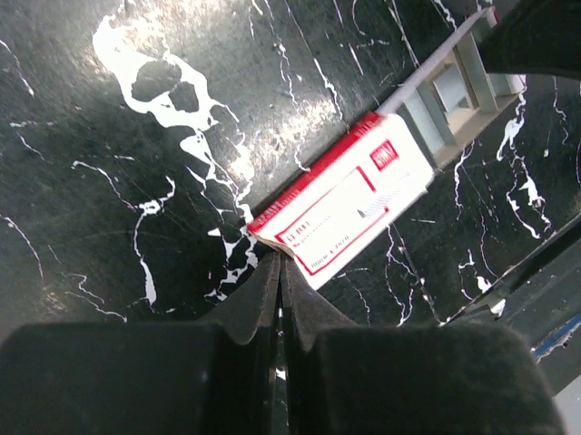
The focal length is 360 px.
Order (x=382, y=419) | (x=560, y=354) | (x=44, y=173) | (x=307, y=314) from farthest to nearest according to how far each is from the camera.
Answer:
(x=560, y=354), (x=44, y=173), (x=307, y=314), (x=382, y=419)

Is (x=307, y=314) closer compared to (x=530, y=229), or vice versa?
(x=307, y=314)

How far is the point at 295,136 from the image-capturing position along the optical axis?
0.137 meters

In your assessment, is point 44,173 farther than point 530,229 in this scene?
No

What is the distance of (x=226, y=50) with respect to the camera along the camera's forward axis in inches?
4.74

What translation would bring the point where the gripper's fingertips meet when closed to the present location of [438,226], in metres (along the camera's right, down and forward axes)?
(0.078, -0.015, 0.026)

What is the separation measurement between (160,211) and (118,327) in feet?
0.333

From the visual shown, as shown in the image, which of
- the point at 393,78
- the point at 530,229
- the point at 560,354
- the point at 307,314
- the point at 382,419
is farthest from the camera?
the point at 560,354

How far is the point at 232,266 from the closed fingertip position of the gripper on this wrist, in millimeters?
19

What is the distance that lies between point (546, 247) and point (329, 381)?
23.7cm

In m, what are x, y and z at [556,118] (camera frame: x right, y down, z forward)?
(0.138, -0.052, 0.178)

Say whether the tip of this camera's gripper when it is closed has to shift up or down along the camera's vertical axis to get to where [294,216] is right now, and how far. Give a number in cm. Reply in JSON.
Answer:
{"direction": "up", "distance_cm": 2.0}

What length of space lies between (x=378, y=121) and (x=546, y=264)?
166mm

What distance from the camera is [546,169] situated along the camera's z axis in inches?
7.40

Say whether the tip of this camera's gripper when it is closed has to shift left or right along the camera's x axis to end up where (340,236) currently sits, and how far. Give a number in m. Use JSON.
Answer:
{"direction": "right", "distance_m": 0.024}

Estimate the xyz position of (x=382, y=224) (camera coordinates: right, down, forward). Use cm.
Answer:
(4.0, 0.2, 14.5)

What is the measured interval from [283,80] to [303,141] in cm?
2.4

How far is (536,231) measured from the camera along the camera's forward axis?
7.91 inches

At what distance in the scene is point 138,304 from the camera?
0.453 feet

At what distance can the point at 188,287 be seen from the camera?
0.468ft

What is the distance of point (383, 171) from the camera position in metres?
0.138

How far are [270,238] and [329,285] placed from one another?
0.048m

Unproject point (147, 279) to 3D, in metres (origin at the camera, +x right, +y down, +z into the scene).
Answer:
(-0.052, 0.023, 0.136)

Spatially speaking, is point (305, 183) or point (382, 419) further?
point (305, 183)

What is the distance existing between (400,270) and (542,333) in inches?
5.68

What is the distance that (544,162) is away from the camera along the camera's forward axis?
0.609ft

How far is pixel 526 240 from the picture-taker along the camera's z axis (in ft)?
0.658
